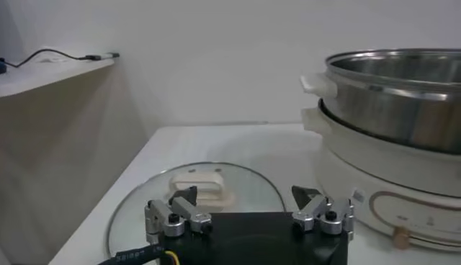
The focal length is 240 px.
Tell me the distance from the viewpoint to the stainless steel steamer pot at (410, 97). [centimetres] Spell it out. twenty-four centimetres
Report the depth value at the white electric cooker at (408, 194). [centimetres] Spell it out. twenty-eight centimetres
